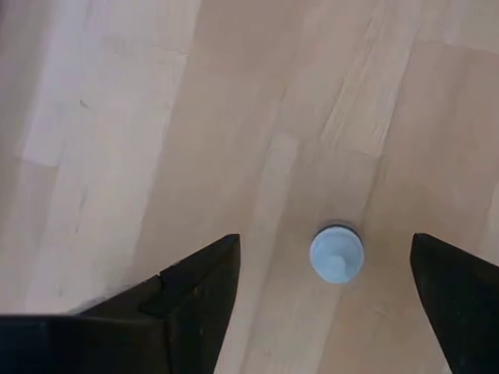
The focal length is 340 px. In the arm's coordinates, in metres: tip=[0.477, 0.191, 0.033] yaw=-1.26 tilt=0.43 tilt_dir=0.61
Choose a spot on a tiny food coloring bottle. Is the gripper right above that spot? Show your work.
Tiny food coloring bottle: pixel (337, 255)
Going straight down, the gripper lands at: (330, 249)
Offset right in the image ≈ 0.002 m
Offset up in the image ≈ -0.002 m
Image right, in the arm's axes = (cos(yaw), sin(yaw)) = (cos(-1.26), sin(-1.26)) = (0.306, -0.952)
Image up, in the arm's axes = (-sin(yaw), cos(yaw)) = (0.952, 0.306)
Move = offset right × image right + offset up × image up = 0.002 × (0.306, -0.952) + (-0.002) × (0.952, 0.306) = (-0.001, -0.003) m
Target = tip + move = (0.477, 0.191) + (-0.001, -0.003) = (0.476, 0.188) m
Length of the move = √((-0.001)² + (-0.003)²) = 0.003 m
Lined up (within 0.02 m)? 0.003 < 0.02, so yes
